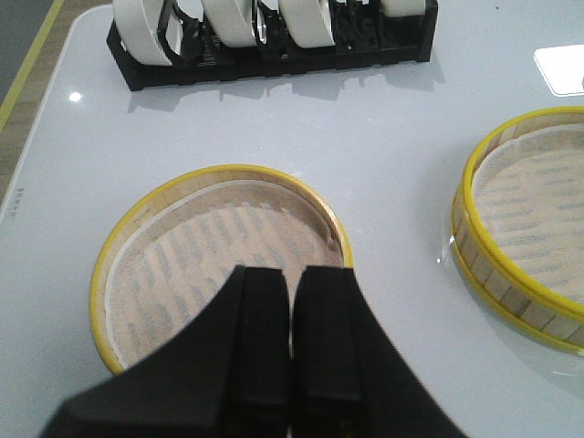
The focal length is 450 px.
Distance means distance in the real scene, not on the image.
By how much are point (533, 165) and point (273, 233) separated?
25.9 cm

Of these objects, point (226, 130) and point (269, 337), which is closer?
point (269, 337)

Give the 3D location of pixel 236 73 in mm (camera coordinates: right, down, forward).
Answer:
(-74, -166, 593)

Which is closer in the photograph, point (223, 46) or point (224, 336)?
point (224, 336)

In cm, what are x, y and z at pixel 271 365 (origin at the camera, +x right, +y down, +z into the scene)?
(-0.4, 2.9, 7.9)

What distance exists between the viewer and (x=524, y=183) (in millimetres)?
424

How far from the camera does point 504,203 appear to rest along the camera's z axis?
41.4 centimetres

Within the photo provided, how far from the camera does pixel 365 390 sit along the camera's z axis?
7.4 centimetres

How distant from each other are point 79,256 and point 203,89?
26.3 centimetres

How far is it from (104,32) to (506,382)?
27.44 inches

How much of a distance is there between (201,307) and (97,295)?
8.5 cm

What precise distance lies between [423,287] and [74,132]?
460 millimetres

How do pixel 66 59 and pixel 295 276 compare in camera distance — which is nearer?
pixel 295 276

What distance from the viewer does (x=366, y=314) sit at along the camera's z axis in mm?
95

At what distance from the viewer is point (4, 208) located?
51.1 cm

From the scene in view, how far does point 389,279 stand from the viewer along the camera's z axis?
418mm

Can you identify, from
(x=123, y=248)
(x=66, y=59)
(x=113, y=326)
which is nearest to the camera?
(x=113, y=326)

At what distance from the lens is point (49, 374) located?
39.8cm

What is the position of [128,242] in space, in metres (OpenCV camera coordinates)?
(-0.154, 0.041, 0.420)

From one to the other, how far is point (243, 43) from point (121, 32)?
147mm

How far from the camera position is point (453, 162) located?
0.49 meters

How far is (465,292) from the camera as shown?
40.2 cm

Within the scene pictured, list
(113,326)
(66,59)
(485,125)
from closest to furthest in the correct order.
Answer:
(113,326), (485,125), (66,59)
